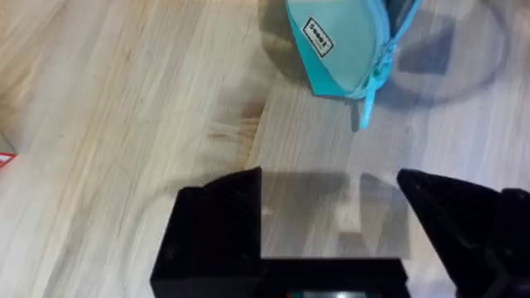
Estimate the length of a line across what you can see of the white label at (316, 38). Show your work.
Physical size ≈ 3.4 cm
Edges: (305, 23), (328, 52)
Size in pixels = sqrt((328 - 305)^2 + (52 - 23)^2) = 37 px
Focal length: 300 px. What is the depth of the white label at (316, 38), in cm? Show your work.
Distance from the camera = focal length * physical size / size in pixels = 300 * 3.4 / 37 = 27.6 cm
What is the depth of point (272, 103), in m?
0.29
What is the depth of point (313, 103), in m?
0.29
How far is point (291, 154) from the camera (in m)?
0.29
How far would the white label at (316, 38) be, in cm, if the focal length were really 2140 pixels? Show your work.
Distance from the camera = focal length * physical size / size in pixels = 2140 * 3.4 / 37 = 196.6 cm
